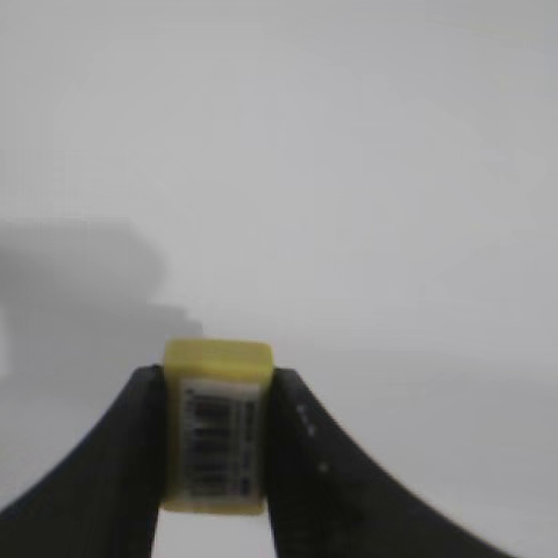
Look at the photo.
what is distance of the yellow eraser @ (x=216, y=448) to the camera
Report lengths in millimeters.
~109 millimeters
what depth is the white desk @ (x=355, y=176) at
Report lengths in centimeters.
~19.8 centimeters
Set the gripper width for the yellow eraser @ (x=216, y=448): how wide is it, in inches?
~0.7 inches
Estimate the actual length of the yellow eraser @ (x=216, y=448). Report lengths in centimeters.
~3.4 centimeters
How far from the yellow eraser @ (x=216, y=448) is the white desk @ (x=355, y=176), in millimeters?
~121 millimeters
